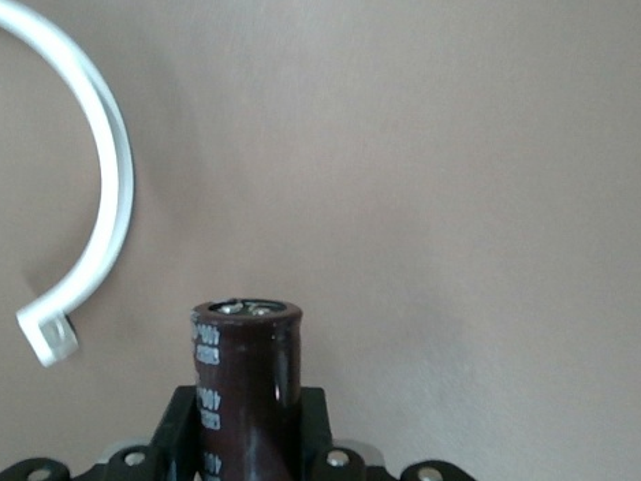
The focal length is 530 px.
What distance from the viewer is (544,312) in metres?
0.274

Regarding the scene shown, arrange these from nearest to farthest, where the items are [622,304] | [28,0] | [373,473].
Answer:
1. [373,473]
2. [28,0]
3. [622,304]

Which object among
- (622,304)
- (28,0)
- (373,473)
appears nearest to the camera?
(373,473)

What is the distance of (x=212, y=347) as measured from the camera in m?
0.131

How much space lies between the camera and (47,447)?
28.0cm

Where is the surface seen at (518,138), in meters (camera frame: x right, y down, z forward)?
(0.093, -0.048, 0.255)

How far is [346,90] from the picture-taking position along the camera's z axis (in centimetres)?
24.7

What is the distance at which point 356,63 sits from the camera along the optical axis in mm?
244

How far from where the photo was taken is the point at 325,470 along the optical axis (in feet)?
0.375

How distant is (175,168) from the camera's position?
9.88 inches

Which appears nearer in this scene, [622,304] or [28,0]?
[28,0]

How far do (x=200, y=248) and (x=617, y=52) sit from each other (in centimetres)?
21.4

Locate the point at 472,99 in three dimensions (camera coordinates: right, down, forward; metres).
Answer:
(0.070, -0.066, 0.250)

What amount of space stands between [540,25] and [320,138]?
0.111 metres

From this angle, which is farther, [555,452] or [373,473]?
[555,452]

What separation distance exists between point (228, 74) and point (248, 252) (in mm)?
85

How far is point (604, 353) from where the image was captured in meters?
0.280

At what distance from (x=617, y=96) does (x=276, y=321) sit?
0.685 ft

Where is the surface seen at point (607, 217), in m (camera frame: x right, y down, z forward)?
(0.138, -0.011, 0.265)

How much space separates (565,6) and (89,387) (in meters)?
0.297

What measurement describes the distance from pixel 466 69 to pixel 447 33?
18 mm

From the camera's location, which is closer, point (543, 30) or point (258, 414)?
point (258, 414)

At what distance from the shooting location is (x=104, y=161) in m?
0.226
